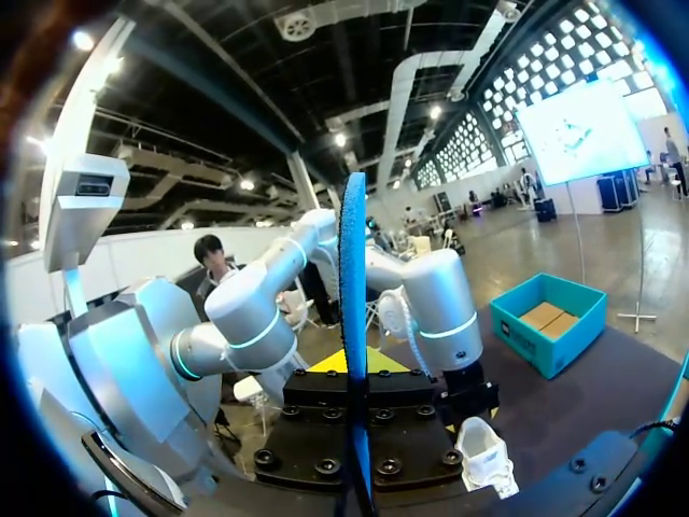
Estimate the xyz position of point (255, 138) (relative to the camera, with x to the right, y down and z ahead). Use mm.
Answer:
(-2539, -3082, 4494)

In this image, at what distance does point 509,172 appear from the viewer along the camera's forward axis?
19.396ft

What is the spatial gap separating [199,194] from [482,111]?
9.095m

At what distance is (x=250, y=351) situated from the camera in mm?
327

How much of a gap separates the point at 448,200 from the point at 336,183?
3.891 meters

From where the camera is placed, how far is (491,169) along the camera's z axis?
6.324 metres

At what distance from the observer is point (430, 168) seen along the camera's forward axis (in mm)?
7292

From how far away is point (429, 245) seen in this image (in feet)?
9.672

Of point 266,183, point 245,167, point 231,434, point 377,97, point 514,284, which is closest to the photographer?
point 231,434

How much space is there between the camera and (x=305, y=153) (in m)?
5.943

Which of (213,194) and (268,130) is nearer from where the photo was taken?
(268,130)

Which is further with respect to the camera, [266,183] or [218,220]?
[266,183]

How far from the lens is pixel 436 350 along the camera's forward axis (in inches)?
12.63

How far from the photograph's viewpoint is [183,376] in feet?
1.118

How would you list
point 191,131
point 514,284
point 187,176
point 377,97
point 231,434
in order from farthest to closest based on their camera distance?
point 377,97, point 187,176, point 191,131, point 514,284, point 231,434

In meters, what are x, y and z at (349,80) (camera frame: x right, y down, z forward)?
(-0.244, -4.300, 3.998)

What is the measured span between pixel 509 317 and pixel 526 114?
1601 millimetres

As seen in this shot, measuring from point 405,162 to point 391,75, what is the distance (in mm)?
3506

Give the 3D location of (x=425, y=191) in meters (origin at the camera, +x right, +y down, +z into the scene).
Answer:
(2.222, -2.480, 7.151)

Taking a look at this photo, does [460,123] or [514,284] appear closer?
[514,284]

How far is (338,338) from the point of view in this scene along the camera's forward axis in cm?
324.6

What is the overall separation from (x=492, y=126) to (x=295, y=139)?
6310 millimetres

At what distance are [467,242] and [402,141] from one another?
4.260 meters
